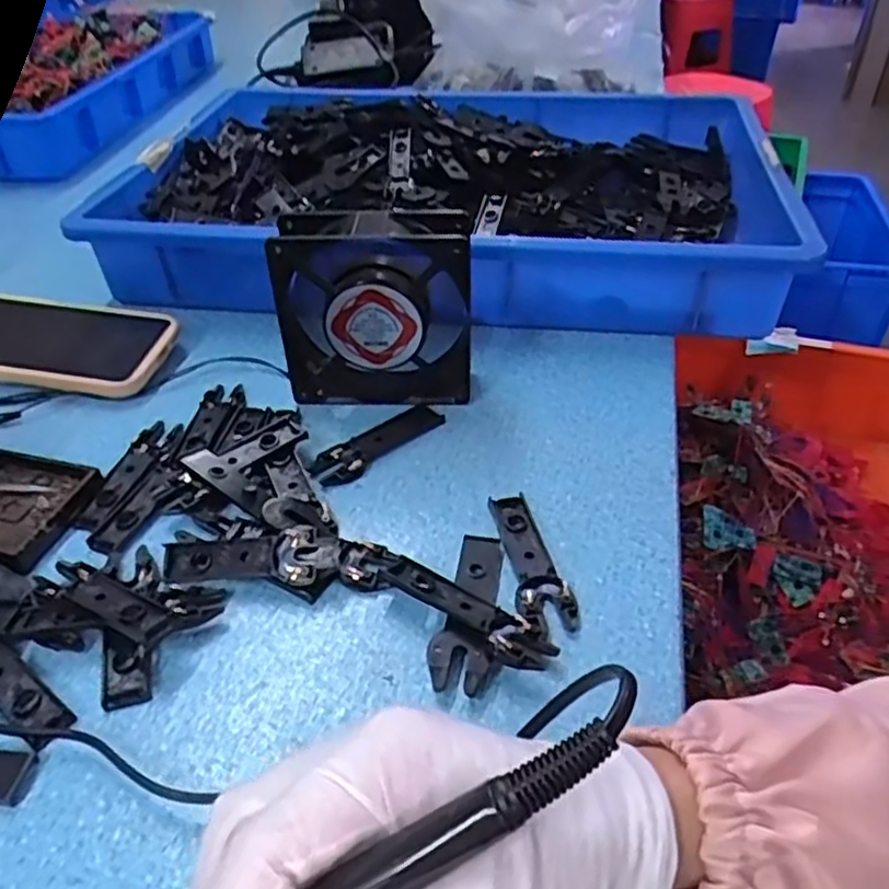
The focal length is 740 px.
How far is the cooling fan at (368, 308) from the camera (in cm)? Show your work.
Opposite edges: (274, 304), (470, 304)
Actual size: about 12.6 cm
Size in the image = 470 - 274 = 196 px
Depth = focal length * actual size / size in the image = 740 * 12.6 / 196 = 47.6 cm
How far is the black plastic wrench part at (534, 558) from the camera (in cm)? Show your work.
Opposite edges: (508, 496), (546, 639)
Actual size: about 7.7 cm
Size in the image = sqrt((546 - 508)^2 + (639 - 496)^2) = 148 px
Depth = focal length * actual size / size in the image = 740 * 7.7 / 148 = 38.5 cm
